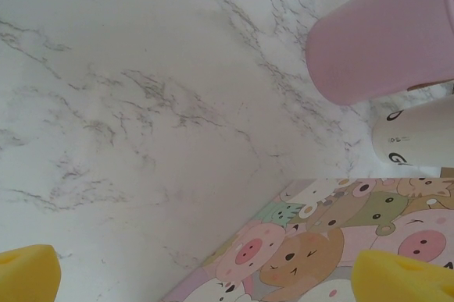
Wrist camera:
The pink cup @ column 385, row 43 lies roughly 10.5 inches from the fingertips.
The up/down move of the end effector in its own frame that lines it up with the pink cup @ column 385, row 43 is 1.6 inches up.
